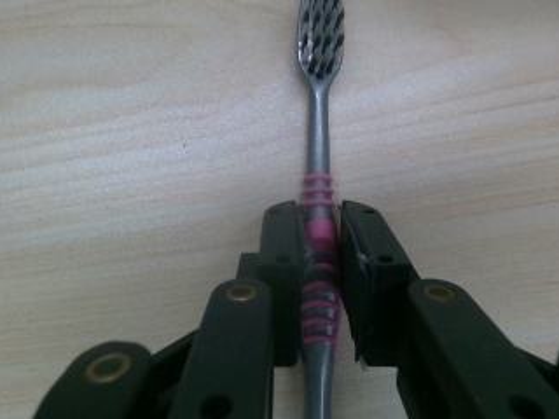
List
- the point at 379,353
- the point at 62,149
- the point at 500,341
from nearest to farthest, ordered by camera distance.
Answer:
the point at 500,341
the point at 379,353
the point at 62,149

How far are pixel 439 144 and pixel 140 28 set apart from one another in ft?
0.312

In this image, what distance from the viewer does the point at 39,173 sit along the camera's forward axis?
10.9 cm

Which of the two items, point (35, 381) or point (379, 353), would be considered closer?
point (379, 353)

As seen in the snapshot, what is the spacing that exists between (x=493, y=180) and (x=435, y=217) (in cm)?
2.2

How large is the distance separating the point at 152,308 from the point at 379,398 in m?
0.074

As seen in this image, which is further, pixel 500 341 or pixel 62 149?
pixel 62 149

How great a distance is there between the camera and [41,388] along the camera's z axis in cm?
11.1

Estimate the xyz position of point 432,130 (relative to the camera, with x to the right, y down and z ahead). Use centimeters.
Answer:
(4.7, -2.4, 11.5)

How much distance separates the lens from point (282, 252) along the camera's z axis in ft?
0.258

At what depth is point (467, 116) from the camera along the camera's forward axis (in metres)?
0.115

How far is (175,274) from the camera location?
4.41 inches

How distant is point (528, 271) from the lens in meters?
0.118

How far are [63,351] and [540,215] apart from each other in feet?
0.495

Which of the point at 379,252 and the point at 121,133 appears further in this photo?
the point at 121,133

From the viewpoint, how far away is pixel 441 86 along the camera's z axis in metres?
0.115

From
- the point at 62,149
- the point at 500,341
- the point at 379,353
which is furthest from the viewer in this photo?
the point at 62,149

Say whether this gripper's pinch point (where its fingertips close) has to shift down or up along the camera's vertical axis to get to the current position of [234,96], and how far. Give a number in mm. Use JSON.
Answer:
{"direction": "up", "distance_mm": 41}

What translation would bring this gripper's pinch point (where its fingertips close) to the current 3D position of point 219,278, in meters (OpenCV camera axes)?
(-0.029, 0.013, -0.001)

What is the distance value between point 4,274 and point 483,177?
14.5 cm

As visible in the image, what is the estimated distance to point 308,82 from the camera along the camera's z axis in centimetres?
11.2

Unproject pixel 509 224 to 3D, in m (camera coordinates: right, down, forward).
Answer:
(0.072, 0.005, 0.117)

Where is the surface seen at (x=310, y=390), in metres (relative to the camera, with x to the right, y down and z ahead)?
(0.008, 0.044, 0.092)

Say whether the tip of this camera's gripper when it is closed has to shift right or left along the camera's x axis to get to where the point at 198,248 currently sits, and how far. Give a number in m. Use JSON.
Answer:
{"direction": "left", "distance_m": 0.035}

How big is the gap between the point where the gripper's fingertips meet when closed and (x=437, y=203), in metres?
0.039

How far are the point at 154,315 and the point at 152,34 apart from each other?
0.082 m

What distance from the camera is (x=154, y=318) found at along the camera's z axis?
0.368 ft
